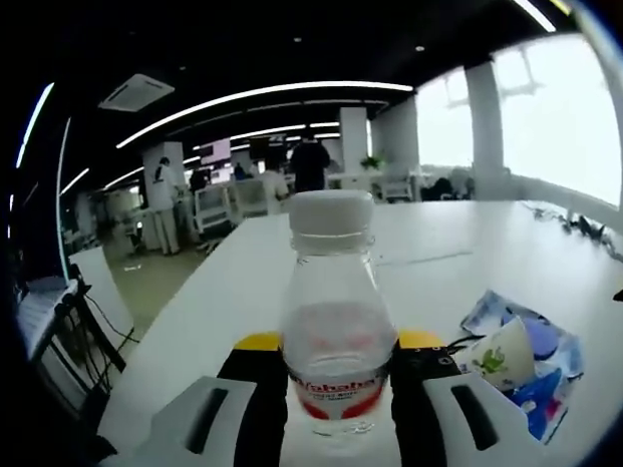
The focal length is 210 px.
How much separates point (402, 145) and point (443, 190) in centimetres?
280.5

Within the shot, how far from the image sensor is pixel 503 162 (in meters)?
1.769

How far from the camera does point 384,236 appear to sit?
23.75 inches

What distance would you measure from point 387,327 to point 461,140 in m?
3.712

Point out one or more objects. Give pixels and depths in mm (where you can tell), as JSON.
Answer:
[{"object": "paper cup", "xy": [500, 352], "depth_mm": 103}, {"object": "clear plastic bottle", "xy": [335, 325]}]

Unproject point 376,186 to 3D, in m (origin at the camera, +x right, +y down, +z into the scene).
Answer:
(0.992, -0.724, 3.121)

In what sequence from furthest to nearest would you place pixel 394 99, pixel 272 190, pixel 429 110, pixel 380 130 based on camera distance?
pixel 380 130 > pixel 394 99 > pixel 429 110 > pixel 272 190

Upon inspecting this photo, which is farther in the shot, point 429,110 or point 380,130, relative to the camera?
point 380,130

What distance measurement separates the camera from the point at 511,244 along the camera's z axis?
422mm

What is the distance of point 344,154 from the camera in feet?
17.558

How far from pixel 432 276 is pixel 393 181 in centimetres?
301.8

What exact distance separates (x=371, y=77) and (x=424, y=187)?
112.32 inches

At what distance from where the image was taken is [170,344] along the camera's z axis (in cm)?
25.7

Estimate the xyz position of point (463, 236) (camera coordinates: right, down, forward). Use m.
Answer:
(0.461, 0.004, 0.529)

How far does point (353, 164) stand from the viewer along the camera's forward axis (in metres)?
5.383

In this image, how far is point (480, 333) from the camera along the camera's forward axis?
0.193m

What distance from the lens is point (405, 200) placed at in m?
3.100
